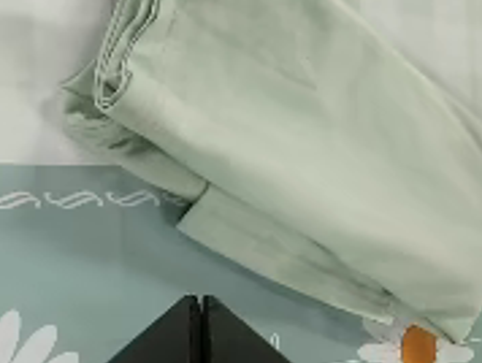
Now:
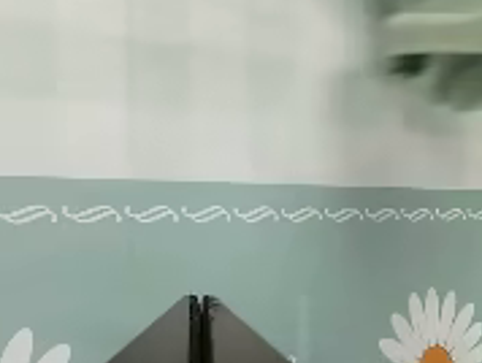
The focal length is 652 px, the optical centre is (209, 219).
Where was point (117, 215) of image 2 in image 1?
[99, 200]
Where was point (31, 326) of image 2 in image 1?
[18, 308]
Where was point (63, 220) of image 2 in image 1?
[47, 206]
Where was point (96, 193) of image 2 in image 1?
[77, 179]
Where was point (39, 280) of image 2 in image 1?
[24, 263]
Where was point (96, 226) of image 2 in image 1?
[78, 211]
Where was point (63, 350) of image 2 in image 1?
[50, 331]
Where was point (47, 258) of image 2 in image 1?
[32, 243]
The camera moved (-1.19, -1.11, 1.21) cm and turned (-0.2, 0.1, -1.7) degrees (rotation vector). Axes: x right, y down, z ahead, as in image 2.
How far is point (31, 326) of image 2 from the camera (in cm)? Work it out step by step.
Match in image 1: (18, 308)
Lens distortion: small
Without the rotation = (18, 308) rotated by (0.2, -0.1, 1.7) degrees = (14, 300)
Disparity in y = 300 − 326 = -26 px
Pixels from centre = 300 − 219 = 81 px
Depth = (focal length × move down − pixels from centre × move ahead) / disparity = (652 × (-1.11) − 81 × 1.21) / (-26) = (-723.72 − 98.01) / (-26) = -821.73 / (-26) = 31.6 cm
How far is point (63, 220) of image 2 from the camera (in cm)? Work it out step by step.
Match in image 1: (47, 206)
Lens distortion: small
Without the rotation = (47, 206) rotated by (0.2, -0.1, 1.7) degrees = (46, 199)
Disparity in y = 199 − 220 = -21 px
Pixels from centre = 199 − 219 = -20 px
Depth = (focal length × move down − pixels from centre × move ahead) / disparity = (652 × (-1.11) − (-20) × 1.21) / (-21) = (-723.72 − (-24.2)) / (-21) = -699.52 / (-21) = 33.3 cm
